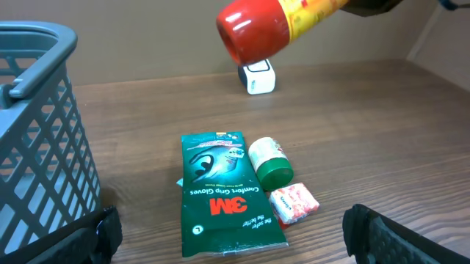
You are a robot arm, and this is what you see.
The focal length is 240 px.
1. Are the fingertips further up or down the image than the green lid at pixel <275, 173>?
down
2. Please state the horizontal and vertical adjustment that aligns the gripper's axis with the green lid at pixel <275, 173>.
2.7 inches to the right / 7.0 inches down
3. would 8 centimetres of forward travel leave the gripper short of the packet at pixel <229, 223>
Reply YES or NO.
YES
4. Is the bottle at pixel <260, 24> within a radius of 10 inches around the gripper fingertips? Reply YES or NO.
YES
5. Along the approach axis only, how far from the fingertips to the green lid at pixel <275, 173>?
~10.9 inches
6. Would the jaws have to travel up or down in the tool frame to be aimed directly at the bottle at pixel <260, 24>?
up
